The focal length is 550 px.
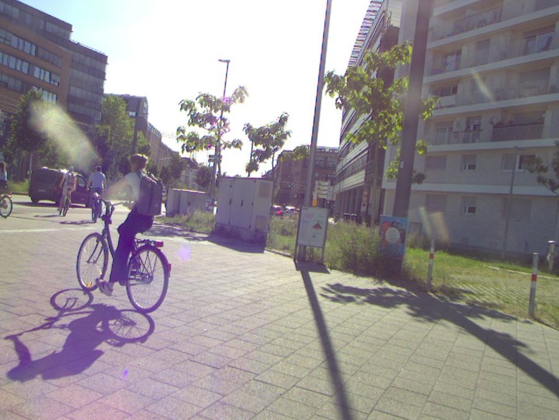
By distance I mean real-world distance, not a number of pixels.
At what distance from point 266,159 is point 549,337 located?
2432 centimetres

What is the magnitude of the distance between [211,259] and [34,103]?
90.4 ft

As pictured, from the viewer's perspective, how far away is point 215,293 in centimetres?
758

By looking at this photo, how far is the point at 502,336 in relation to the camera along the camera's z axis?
24.1 ft

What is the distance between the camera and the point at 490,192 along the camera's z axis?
42.1 metres

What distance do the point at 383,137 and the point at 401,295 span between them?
27.5 feet

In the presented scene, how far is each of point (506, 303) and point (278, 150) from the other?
23.6 m

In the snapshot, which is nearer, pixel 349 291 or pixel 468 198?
pixel 349 291

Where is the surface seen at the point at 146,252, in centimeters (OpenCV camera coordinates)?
(-148, 46, 596)

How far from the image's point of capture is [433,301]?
9549 millimetres

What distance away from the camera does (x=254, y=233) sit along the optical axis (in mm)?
16596

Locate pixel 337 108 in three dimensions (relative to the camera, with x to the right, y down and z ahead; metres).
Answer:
(1.52, -2.70, 15.60)

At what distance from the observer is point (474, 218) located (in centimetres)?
4375

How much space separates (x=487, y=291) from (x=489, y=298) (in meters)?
1.31

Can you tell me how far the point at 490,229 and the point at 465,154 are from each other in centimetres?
572

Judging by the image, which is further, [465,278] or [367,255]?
[465,278]

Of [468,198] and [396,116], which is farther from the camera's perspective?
[468,198]

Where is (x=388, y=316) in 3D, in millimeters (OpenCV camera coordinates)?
(1410, 1356, 7693)

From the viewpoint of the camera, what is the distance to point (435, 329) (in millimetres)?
7261

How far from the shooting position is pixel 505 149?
41310 mm

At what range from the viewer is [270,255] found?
45.3ft

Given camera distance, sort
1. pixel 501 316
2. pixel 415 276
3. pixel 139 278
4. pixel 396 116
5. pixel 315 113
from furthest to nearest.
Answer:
pixel 396 116
pixel 315 113
pixel 415 276
pixel 501 316
pixel 139 278

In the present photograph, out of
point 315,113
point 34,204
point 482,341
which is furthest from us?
point 34,204
